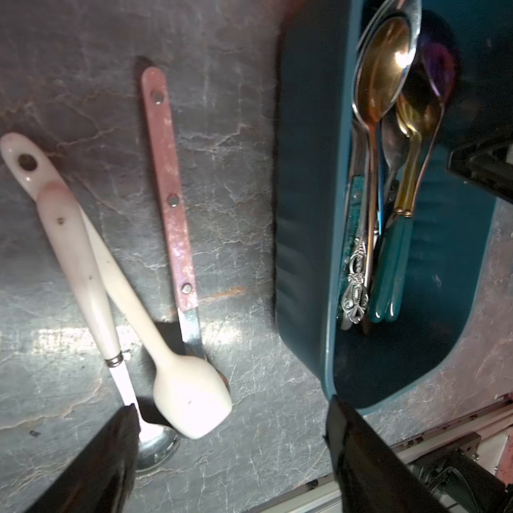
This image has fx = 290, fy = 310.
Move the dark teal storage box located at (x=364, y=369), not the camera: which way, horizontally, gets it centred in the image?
Left

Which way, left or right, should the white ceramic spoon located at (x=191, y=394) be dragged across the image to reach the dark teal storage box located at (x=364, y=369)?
Right

